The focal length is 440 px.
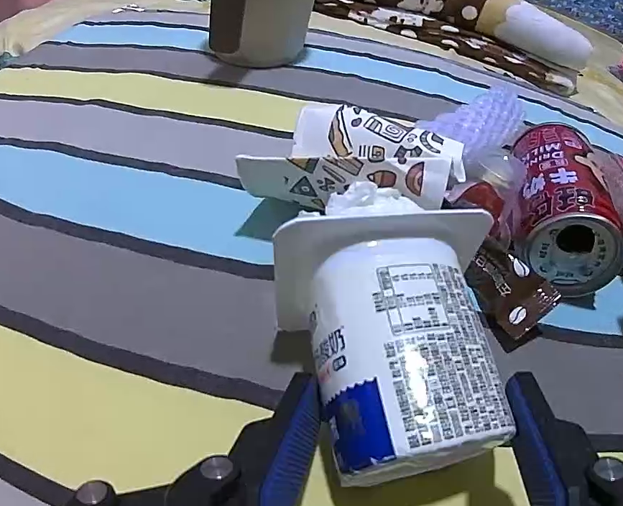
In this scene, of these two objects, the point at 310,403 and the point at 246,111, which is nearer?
the point at 310,403

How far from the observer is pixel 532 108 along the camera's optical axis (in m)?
0.327

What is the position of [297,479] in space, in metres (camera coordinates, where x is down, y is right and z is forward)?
(0.051, -0.005, 0.092)

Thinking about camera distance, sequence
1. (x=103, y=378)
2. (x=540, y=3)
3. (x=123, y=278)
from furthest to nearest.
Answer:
(x=540, y=3) → (x=123, y=278) → (x=103, y=378)

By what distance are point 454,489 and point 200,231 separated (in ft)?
0.448

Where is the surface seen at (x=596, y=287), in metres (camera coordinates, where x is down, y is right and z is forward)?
(0.015, 0.126, 0.167)

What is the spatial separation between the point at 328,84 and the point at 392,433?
261mm

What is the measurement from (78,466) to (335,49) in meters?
0.348

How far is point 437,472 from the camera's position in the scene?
119mm

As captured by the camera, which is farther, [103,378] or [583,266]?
[583,266]

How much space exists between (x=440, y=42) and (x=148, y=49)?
1.585 feet

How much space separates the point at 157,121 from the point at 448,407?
0.726 feet

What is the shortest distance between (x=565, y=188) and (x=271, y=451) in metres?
0.151

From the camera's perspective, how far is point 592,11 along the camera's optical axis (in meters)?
1.065

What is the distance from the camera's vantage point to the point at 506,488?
0.115 metres

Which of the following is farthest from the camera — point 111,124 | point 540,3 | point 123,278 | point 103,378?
point 540,3

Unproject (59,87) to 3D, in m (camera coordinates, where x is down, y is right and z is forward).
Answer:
(-0.116, -0.187, 0.266)

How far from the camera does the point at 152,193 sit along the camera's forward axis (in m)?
0.196

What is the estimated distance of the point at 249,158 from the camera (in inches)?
6.36

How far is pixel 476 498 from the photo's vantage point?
4.44 inches

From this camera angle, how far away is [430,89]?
316 mm

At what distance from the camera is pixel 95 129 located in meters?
0.230

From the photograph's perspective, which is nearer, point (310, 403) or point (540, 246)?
point (310, 403)
